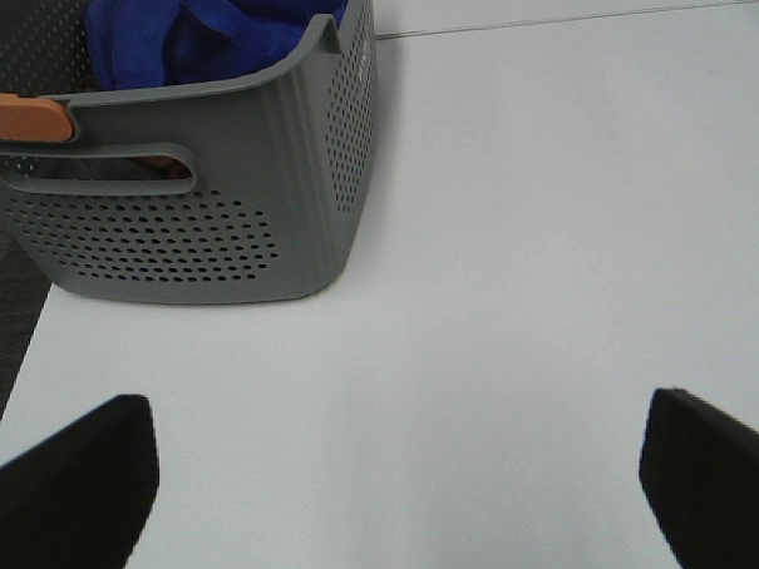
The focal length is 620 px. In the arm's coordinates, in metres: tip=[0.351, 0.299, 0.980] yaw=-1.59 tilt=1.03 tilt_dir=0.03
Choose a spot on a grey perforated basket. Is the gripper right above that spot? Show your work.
Grey perforated basket: at (238, 189)
Spot straight below the gripper: below the image
Gap right in the image ~ -0.104 m
Gap up in the image ~ 0.218 m
Image right, in the arm's axes = (cos(yaw), sin(yaw)) = (cos(-1.59), sin(-1.59)) = (-0.019, -1.000)
Image up, in the arm's axes = (-sin(yaw), cos(yaw)) = (1.000, -0.019)
Move = gap right * image right + gap up * image up = -0.104 * (-0.019, -1.000) + 0.218 * (1.000, -0.019) = (0.220, 0.100) m
New position = tip + move = (0.351, 0.299) + (0.220, 0.100) = (0.571, 0.399) m
Distance to move = sqrt(0.220**2 + 0.100**2) = 0.242 m
Lined up (within 0.02 m)? 0.242 >= 0.02, so no
